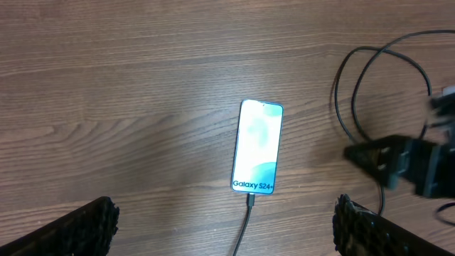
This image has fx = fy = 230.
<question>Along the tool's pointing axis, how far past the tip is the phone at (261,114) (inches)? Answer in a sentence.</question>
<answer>Projected onto the approach axis, the distance from the fingertips to the phone at (261,114) comes to 11.9 inches.</answer>
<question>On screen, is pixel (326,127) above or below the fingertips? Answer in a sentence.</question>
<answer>In the shot, pixel (326,127) is above the fingertips.</answer>
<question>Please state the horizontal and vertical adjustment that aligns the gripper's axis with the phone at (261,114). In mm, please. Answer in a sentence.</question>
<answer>The in-plane displacement from the gripper axis to the phone at (261,114) amounts to 57 millimetres right and 83 millimetres down.</answer>
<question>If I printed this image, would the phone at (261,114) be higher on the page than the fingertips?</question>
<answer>Yes.</answer>
